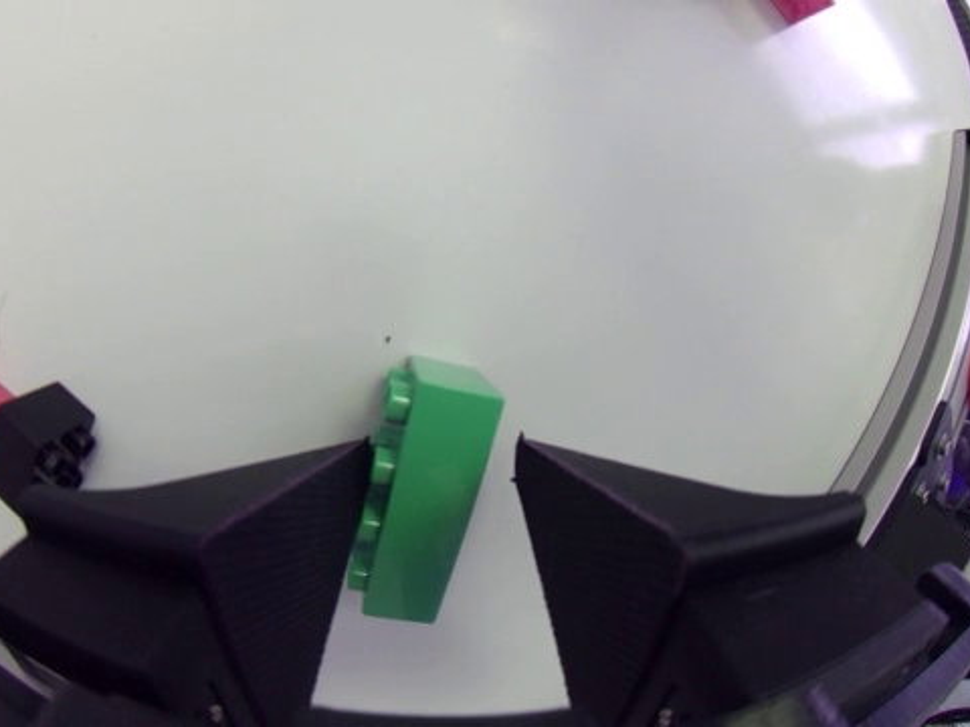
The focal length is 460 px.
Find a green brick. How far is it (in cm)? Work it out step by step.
Location: (423, 507)
Endpoints: (370, 479), (473, 503)
Span in the image = sqrt((473 - 370)^2 + (503 - 479)^2) = 106 px
Real span ≈ 2.0 cm
Depth = focal length * real span / span in the image = 460 * 2.0 / 106 = 8.7 cm
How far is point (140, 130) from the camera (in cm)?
10.5
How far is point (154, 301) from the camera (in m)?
0.111
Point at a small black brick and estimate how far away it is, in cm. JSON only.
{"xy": [53, 433], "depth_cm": 9.0}
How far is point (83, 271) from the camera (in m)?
0.107
